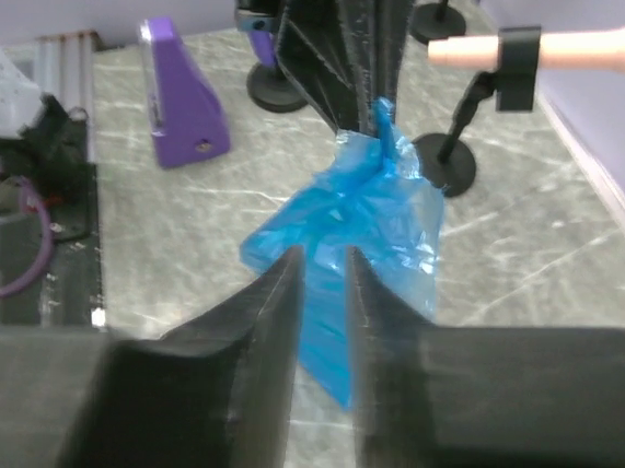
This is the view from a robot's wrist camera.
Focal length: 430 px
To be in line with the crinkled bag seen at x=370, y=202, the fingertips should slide 0.7 inches right.
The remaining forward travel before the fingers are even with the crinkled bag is 1.3 inches.
